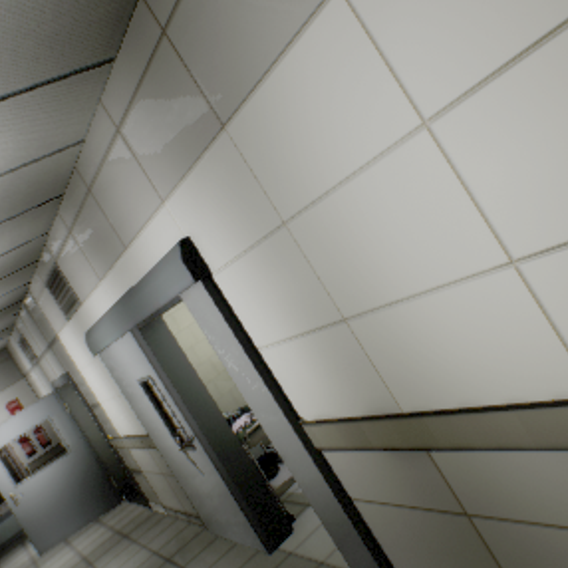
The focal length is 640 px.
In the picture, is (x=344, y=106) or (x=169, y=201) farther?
(x=169, y=201)

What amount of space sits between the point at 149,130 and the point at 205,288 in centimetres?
92

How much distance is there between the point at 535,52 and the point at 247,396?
9.27 ft

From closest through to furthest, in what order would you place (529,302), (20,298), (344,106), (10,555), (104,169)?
(529,302), (344,106), (104,169), (20,298), (10,555)

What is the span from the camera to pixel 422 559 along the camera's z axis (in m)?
3.40

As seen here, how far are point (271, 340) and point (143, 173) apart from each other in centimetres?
121

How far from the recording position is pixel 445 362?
2.42m

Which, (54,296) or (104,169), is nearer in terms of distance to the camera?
(104,169)

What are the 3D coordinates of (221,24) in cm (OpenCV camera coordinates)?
(-24, -101, 240)

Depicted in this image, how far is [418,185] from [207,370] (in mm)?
6484

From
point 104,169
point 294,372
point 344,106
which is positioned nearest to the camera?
point 344,106

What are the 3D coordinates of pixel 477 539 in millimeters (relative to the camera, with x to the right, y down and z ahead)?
(855, 1114, 2887)

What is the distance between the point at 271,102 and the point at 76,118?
5.48 ft

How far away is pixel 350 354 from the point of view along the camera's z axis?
2913 millimetres

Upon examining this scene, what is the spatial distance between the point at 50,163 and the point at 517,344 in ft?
10.4

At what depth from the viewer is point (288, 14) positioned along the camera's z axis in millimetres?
2100

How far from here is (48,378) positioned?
10.4 meters

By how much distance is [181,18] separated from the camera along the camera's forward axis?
102 inches

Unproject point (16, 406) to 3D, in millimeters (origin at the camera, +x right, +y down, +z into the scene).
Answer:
(-5229, 2347, 12672)

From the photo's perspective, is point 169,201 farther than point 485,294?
Yes

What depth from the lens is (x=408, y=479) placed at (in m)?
3.09

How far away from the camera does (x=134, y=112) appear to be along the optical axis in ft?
11.0

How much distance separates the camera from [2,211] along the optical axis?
4.44 m
